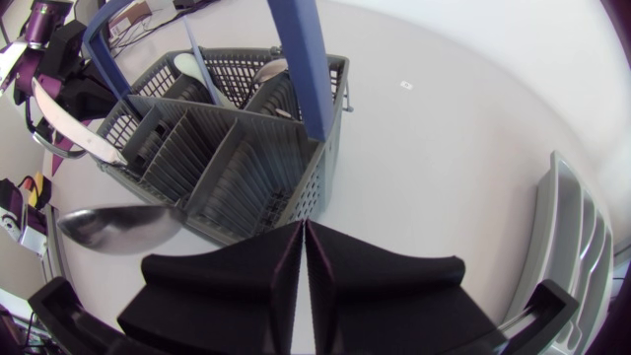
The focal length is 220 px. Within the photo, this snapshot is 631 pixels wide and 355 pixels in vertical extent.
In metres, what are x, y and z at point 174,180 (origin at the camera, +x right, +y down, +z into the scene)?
(-0.121, 0.014, 0.180)

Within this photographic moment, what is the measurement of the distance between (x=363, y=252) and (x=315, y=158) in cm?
7.8

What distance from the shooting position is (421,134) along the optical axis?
258 mm

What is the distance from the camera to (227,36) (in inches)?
17.65

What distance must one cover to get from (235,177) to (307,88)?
89 millimetres

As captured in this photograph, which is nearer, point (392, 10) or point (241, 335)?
point (241, 335)

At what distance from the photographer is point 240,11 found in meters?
0.546

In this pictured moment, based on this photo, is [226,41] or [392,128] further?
[226,41]

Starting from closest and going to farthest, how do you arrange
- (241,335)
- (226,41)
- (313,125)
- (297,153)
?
(241,335)
(313,125)
(297,153)
(226,41)

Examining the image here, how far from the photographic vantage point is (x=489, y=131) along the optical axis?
25.3 centimetres

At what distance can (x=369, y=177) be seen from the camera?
0.235 metres

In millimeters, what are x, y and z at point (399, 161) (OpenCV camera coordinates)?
(107, -6, 242)

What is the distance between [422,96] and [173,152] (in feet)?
1.081

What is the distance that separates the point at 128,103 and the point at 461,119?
44.0cm

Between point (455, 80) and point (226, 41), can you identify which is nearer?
point (455, 80)

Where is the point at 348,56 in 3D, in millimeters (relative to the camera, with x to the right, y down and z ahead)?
(73, -191, 353)

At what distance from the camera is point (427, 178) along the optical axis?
22.8 centimetres

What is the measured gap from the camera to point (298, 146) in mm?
162

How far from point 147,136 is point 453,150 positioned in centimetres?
35.1

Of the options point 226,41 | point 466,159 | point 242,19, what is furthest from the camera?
point 242,19

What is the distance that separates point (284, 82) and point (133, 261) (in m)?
0.278

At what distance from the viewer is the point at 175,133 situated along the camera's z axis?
170 millimetres

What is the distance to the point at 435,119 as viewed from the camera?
10.60 inches
